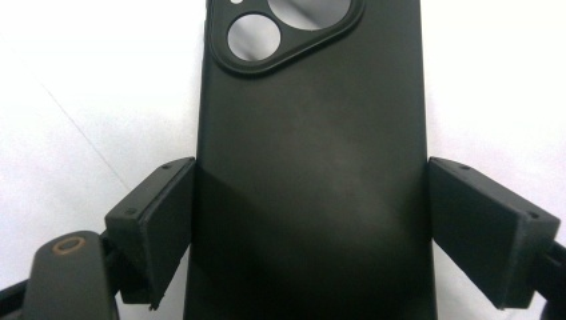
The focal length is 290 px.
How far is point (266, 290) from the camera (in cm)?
7.8
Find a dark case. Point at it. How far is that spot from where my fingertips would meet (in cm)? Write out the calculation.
Where the fingertips would meet: pixel (305, 176), depth ≈ 11.2 cm
Dark case: pixel (311, 250), depth ≈ 7.9 cm
Forward = object depth - fingertip depth = 7.9 - 11.2 = -3.3 cm
Right of the fingertips ≈ -0.1 cm
Down from the fingertips ≈ 1.8 cm
Total distance = √(forward² + right² + down²) = √((-3.3)² + (-0.1)² + 1.8²) = 3.8 cm
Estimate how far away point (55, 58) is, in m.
0.13
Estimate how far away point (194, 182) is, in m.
0.08
